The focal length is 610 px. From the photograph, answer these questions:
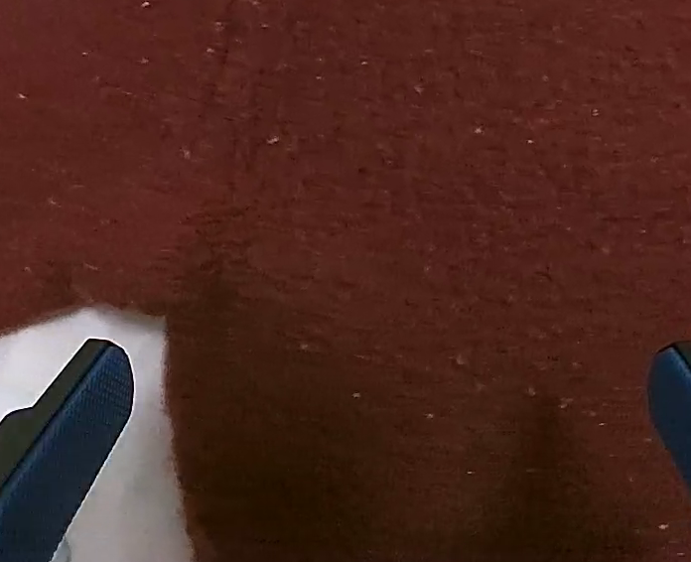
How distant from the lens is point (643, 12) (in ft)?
0.540

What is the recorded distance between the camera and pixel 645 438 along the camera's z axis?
5.81 inches

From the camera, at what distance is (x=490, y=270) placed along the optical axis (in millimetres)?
159

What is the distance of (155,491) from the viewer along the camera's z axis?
0.161m

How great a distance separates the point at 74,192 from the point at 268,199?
6.0 centimetres

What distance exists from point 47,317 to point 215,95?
0.086 metres

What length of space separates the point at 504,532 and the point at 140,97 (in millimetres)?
161

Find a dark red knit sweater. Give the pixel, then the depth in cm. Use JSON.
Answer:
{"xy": [434, 113], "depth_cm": 16.6}

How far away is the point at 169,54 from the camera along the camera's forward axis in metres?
0.174

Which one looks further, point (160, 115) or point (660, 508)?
point (160, 115)

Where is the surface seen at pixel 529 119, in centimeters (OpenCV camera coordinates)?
(5.3, -4.5, 16.4)

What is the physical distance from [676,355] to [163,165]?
140 millimetres

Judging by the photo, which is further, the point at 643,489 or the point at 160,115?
the point at 160,115

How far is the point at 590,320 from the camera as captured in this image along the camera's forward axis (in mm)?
154

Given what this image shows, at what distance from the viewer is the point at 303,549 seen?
0.152 meters

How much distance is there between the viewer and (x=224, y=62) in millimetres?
172

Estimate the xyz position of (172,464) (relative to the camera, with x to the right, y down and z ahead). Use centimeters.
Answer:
(-4.8, 5.3, 16.2)

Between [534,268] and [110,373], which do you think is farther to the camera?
[534,268]
